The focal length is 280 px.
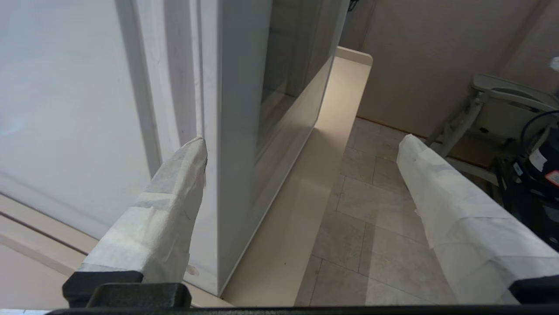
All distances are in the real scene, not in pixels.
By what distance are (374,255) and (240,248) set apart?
1.296m

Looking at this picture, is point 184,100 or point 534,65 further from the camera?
point 534,65

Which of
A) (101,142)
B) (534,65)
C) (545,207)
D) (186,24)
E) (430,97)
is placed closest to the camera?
(186,24)

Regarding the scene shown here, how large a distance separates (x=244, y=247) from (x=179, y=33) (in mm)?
245

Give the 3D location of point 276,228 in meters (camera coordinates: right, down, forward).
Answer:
(-0.004, 0.088, 0.371)

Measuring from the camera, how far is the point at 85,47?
5.43 inches

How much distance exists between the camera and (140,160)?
17.7cm

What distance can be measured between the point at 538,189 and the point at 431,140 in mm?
1536

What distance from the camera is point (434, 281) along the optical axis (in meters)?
1.379

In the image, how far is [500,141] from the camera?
160.4 centimetres

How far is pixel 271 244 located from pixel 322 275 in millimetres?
1048

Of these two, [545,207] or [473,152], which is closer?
[545,207]

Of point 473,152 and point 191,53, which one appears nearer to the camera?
point 191,53

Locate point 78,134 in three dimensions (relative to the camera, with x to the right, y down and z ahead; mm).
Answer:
(-131, -17, 185)

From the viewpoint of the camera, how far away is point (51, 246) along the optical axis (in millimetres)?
293

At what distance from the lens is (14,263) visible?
0.297 meters

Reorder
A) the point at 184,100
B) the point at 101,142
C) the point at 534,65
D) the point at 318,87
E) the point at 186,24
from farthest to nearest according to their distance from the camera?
the point at 534,65, the point at 318,87, the point at 101,142, the point at 184,100, the point at 186,24

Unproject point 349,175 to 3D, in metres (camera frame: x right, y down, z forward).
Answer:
(0.444, 0.092, 1.815)

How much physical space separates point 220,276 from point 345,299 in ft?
3.711

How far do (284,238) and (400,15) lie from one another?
6.223 ft

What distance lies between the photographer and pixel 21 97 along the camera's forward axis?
0.183 m

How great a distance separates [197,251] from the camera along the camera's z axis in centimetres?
23.1

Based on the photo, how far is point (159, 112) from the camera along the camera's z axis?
0.501 ft
